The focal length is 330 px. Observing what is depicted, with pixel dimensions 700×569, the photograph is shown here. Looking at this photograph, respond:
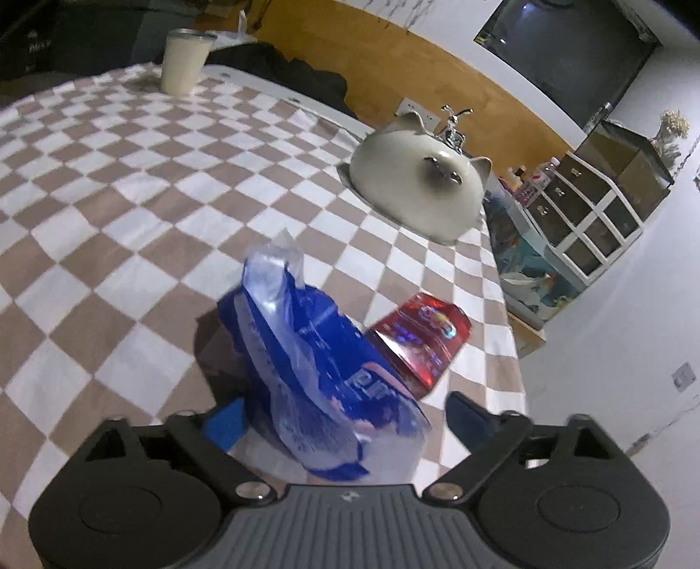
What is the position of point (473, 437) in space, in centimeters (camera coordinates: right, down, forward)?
(4.7, 4.5, 11.3)

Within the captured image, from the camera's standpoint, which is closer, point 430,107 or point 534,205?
point 534,205

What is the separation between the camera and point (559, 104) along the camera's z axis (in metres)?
0.94

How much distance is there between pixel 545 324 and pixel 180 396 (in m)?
1.16

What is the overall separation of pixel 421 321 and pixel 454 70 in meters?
1.26

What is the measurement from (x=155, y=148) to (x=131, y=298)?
202 mm

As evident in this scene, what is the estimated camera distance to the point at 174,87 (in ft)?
1.14

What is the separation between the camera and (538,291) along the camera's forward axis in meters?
0.92

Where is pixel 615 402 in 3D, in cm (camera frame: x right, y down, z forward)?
(67.8, 21.2, 60.7)

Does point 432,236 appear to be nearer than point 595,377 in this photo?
Yes

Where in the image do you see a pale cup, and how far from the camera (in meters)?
(186,61), 0.321 meters

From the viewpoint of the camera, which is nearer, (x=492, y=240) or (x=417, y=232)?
(x=417, y=232)

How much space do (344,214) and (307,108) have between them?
28.0cm

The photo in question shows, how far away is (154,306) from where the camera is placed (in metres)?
0.16

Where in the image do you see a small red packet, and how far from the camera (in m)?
(419, 345), 0.205 m

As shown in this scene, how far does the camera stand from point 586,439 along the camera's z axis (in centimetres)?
7.4

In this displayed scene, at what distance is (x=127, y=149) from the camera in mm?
234

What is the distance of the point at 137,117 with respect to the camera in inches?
10.97

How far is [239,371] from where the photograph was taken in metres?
0.17
